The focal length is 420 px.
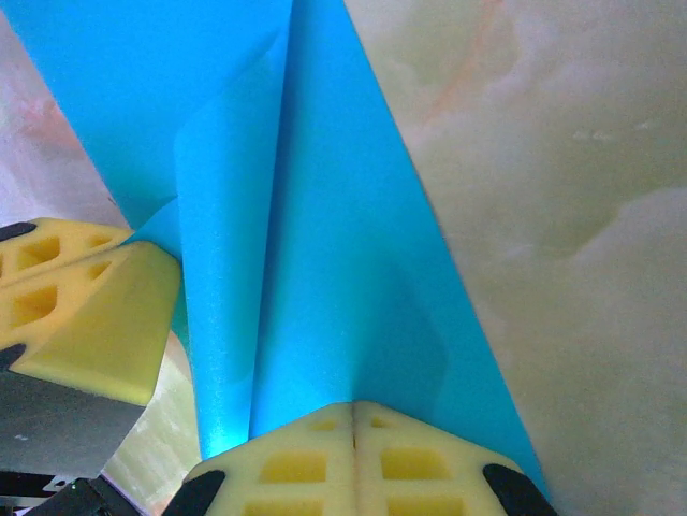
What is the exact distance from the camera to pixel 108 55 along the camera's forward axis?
10.0 cm

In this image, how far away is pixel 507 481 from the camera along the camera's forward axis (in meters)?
0.060

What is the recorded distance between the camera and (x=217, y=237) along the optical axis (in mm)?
89

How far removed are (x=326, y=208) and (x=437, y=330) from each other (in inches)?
1.12

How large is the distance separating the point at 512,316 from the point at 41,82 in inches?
6.03

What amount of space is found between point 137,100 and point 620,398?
11.3cm

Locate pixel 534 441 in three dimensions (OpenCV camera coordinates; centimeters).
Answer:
(3.1, 3.0, 6.7)

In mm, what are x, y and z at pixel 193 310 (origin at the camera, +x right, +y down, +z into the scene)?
(-38, 13, 104)

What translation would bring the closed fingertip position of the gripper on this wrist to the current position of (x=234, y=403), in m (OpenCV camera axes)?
(-0.033, 0.003, 0.022)

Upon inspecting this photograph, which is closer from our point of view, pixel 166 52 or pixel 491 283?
pixel 491 283

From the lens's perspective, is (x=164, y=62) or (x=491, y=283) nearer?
(x=491, y=283)

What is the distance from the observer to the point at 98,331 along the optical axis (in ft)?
0.304

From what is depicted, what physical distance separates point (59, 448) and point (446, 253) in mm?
103

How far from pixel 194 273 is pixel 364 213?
49 millimetres

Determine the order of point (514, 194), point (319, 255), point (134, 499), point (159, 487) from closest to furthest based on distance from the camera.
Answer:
1. point (514, 194)
2. point (319, 255)
3. point (159, 487)
4. point (134, 499)

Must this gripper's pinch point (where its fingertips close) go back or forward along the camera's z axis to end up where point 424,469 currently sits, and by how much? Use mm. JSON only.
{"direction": "back", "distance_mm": 21}

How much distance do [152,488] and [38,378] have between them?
0.747ft

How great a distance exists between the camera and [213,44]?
77 mm

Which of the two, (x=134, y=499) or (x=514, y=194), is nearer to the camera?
(x=514, y=194)

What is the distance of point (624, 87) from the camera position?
4.3 centimetres

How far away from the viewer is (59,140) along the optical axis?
5.51 inches

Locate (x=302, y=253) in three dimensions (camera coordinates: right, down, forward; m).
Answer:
(-0.009, -0.001, 0.083)

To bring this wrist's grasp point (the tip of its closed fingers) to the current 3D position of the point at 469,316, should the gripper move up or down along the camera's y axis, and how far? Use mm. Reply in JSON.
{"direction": "up", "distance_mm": 27}

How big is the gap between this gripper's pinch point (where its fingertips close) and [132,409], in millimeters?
56

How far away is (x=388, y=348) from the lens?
79 mm

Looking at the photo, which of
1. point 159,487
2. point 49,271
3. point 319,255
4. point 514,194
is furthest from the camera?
point 159,487

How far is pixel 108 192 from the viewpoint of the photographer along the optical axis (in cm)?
13.1
